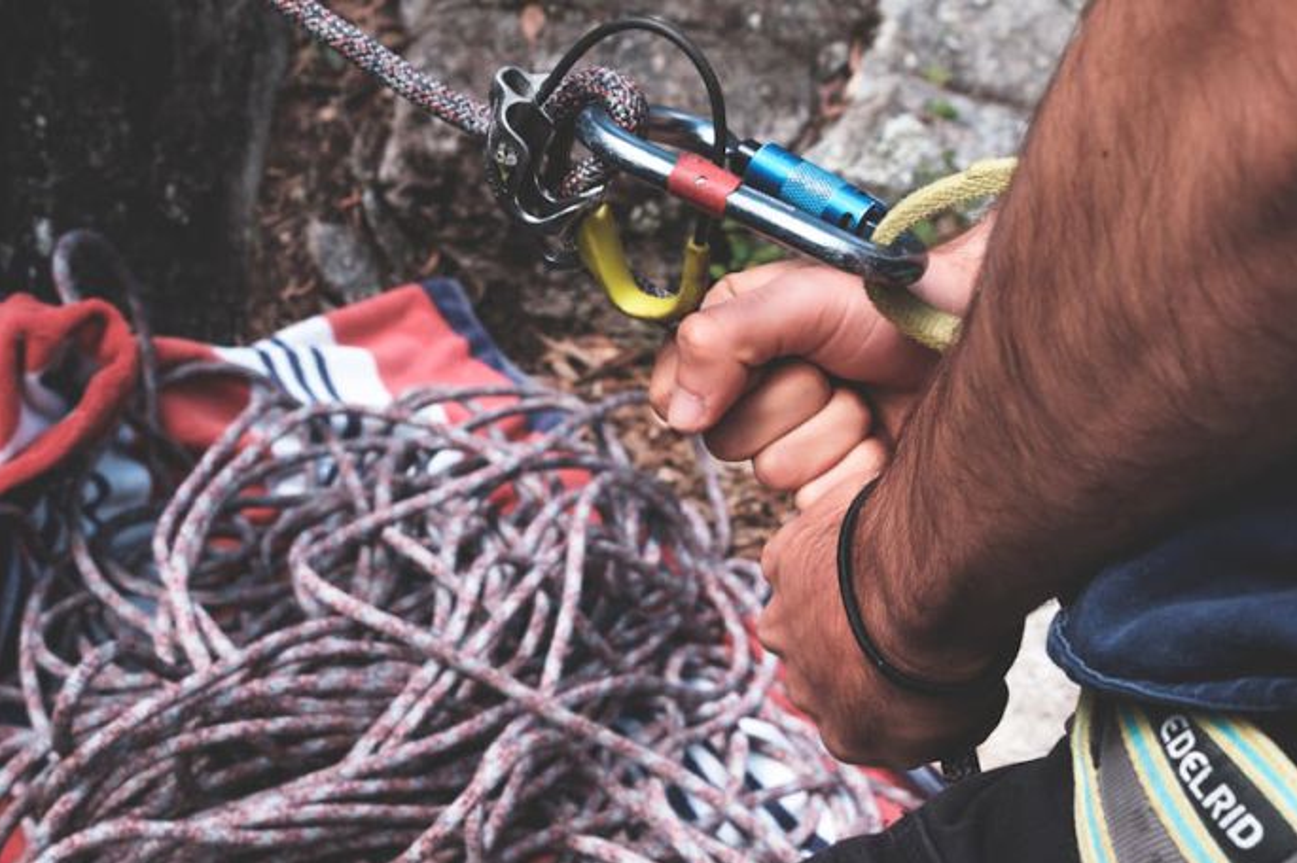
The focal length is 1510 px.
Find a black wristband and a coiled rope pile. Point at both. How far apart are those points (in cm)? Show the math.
Black wristband: pixel (870, 640), depth ≈ 53.5 cm
Coiled rope pile: pixel (362, 714), depth ≈ 84.0 cm
Gap across the image ≈ 21.1 cm
Depth gap = 84.0 − 53.5 = 30.5 cm
Distance = √(gap across the image² + depth gap²) = √(21.1² + 30.5²) = 37.1 cm
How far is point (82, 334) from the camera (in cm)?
94.6
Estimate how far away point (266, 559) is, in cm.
95.0
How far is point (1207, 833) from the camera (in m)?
0.42
